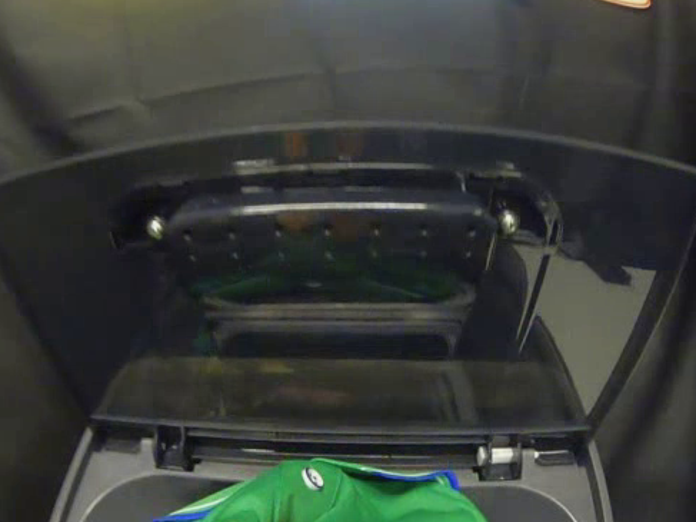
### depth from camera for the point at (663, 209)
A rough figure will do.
Approx. 19cm.

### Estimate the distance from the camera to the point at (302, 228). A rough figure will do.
Approx. 20cm.

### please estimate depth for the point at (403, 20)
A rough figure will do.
Approx. 63cm.

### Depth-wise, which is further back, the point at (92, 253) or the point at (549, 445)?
The point at (549, 445).

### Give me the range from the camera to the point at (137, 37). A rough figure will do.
Approx. 63cm.

